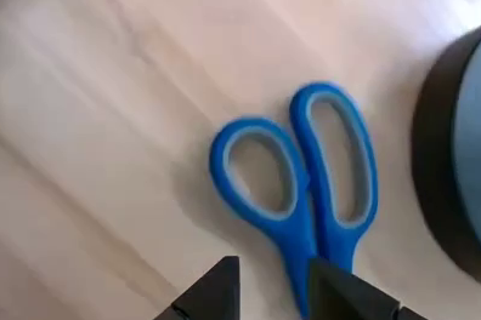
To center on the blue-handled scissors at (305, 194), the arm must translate right.
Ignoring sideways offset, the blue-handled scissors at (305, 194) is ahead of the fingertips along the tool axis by 2.8 in.
